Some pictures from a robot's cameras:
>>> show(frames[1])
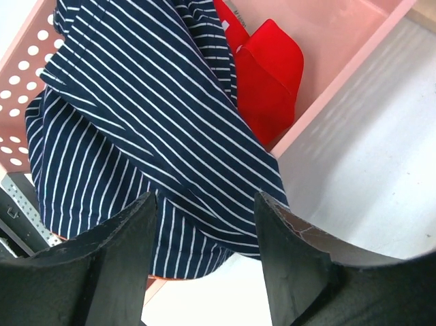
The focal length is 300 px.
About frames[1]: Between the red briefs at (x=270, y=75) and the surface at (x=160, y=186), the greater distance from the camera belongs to the red briefs at (x=270, y=75).
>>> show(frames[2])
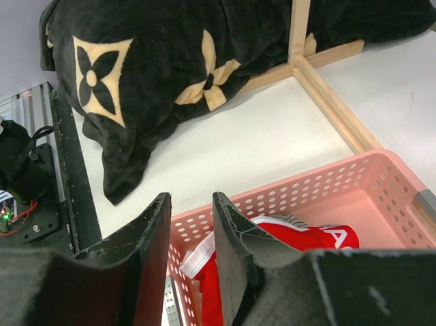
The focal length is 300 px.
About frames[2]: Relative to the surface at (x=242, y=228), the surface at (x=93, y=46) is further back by 32.9 centimetres.
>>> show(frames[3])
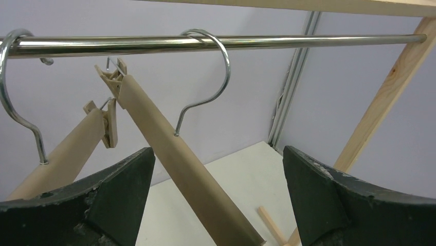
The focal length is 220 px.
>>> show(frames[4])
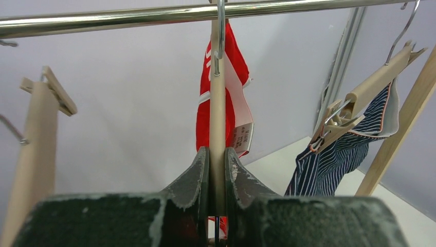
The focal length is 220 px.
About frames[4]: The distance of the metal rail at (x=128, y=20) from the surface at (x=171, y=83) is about 40.5 centimetres.
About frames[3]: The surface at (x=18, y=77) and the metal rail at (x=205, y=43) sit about 45.6 centimetres from each other.
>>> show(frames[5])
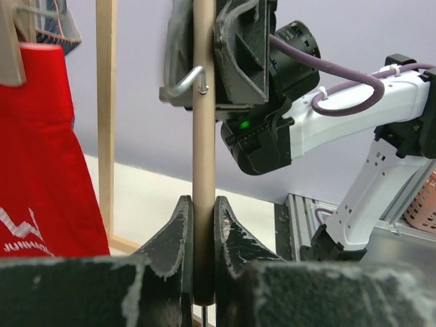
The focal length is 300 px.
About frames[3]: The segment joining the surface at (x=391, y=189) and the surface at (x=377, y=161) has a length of 8.8 centimetres.
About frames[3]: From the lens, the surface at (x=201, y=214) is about 14.0 centimetres away.
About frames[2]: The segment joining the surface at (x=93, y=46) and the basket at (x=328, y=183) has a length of 38.4 centimetres.
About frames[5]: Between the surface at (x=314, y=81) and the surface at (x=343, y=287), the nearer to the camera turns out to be the surface at (x=343, y=287).
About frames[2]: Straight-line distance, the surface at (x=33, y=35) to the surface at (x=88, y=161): 32.3 centimetres.
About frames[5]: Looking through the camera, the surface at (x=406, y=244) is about 80.1 centimetres away.
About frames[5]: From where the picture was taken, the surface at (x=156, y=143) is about 85.7 centimetres away.
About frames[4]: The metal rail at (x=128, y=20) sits 12.8 centimetres from the camera.
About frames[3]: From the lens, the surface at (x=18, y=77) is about 40.7 centimetres away.
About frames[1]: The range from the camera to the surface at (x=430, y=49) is 21.7 centimetres.
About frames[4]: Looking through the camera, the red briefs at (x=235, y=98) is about 18.8 centimetres away.
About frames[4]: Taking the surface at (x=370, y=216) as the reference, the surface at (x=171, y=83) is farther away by 49.4 centimetres.
